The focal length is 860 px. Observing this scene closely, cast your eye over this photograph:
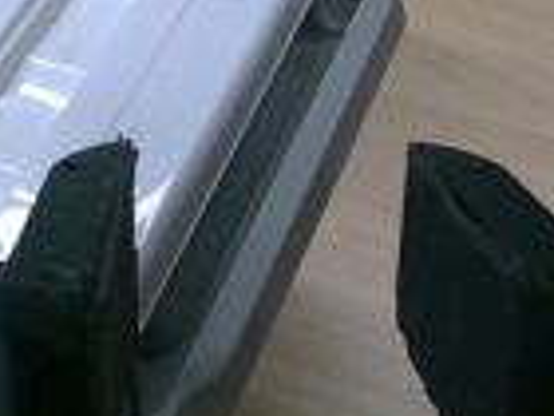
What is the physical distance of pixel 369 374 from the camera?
246 millimetres

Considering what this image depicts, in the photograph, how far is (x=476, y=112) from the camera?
291 mm

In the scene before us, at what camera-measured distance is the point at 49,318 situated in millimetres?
71

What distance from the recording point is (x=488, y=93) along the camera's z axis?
0.968 feet

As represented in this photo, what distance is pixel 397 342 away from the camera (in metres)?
0.251

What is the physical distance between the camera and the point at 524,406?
3.10 inches

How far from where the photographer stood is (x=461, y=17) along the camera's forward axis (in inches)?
12.33

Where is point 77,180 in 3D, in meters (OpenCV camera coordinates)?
(-0.021, -0.003, 0.088)

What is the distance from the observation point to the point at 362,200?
27.5 centimetres

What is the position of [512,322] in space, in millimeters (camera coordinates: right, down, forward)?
(20, 10, 77)

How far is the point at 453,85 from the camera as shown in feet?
0.974
